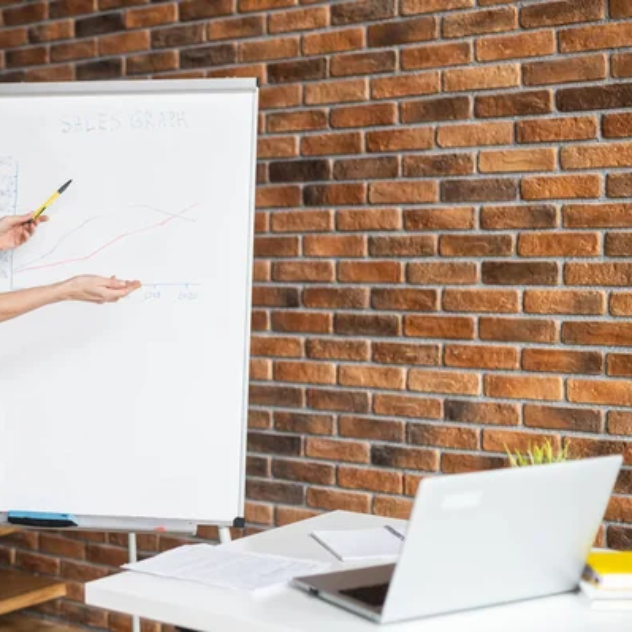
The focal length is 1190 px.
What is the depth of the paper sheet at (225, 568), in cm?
181.5
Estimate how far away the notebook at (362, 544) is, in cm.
196.6
